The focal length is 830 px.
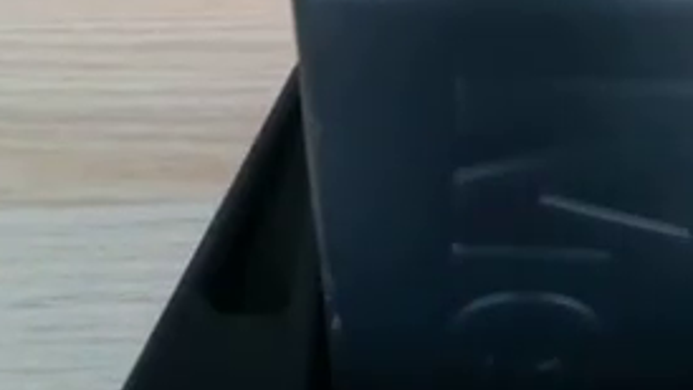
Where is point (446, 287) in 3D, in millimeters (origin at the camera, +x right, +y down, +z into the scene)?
(8, 7, 66)

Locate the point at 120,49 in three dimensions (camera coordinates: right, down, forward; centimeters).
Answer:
(-6.3, -4.2, 24.2)

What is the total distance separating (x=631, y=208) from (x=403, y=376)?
2.6cm

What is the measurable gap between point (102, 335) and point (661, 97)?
138 mm

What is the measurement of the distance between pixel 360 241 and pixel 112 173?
0.492 ft

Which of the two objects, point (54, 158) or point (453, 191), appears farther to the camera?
point (54, 158)

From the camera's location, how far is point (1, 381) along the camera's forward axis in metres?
0.165

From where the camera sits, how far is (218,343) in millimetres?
79

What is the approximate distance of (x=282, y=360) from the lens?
0.252 feet

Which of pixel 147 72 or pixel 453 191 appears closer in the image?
pixel 453 191

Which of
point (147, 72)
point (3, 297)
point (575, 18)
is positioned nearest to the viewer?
point (575, 18)

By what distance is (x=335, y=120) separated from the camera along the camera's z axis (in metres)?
0.056

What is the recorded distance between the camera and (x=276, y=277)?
8.6 cm

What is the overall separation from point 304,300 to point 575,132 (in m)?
0.036

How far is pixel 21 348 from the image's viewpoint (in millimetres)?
170

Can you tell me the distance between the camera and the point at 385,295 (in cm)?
6.7

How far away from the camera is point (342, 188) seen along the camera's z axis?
0.199ft

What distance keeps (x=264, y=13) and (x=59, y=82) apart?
0.059 m

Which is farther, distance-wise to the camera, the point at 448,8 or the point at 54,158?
the point at 54,158

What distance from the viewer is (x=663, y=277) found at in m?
0.063

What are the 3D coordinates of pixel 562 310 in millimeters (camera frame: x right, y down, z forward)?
(17, 9, 66)

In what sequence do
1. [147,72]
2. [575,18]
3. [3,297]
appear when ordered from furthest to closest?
[147,72] → [3,297] → [575,18]
